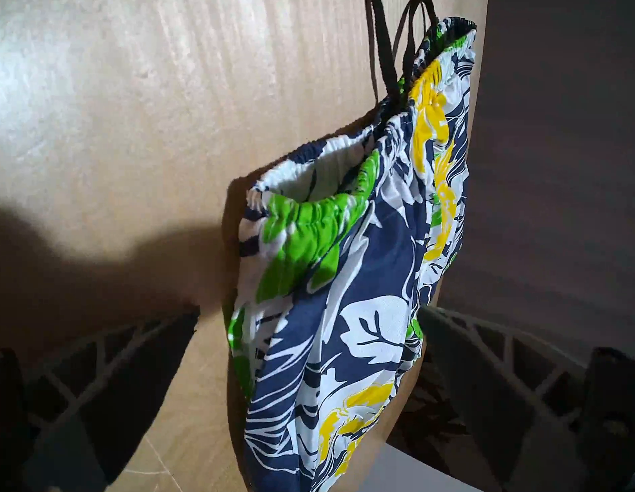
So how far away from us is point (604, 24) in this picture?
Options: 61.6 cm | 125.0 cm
61.6 cm
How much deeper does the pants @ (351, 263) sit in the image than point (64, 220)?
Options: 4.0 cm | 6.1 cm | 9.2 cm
9.2 cm
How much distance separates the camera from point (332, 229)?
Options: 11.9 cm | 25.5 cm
11.9 cm
